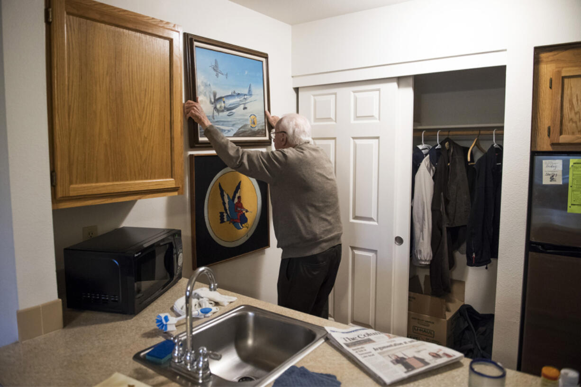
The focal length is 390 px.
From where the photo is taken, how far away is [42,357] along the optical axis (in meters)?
1.26

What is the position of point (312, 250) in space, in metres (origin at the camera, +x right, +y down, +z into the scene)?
(0.12, 0.33, 2.26)

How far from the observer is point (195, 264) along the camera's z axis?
7.68 feet

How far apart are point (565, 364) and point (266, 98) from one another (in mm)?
2405

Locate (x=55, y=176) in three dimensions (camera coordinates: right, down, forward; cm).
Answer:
(-81, -6, 136)

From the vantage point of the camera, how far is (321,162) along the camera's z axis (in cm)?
229

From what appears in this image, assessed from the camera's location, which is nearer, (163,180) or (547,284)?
(163,180)

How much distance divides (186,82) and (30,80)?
1047mm

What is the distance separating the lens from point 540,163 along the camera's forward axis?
216 centimetres

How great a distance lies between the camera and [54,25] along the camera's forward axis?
132cm

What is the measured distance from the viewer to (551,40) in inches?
82.8

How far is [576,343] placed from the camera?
2.07 meters

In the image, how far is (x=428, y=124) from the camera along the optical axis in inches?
130

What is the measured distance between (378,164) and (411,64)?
27.4 inches

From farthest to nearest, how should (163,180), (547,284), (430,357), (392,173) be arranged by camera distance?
(392,173) → (547,284) → (163,180) → (430,357)

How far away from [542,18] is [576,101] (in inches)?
19.2

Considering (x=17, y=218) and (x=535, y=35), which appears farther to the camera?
(x=535, y=35)

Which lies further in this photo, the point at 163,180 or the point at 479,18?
the point at 479,18

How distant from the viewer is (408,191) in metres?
2.74

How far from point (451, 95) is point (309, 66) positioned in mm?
1204

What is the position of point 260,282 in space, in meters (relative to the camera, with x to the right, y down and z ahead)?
(-0.22, 0.66, 2.91)

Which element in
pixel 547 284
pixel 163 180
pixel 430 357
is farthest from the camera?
pixel 547 284

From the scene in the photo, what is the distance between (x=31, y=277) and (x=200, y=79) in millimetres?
1418
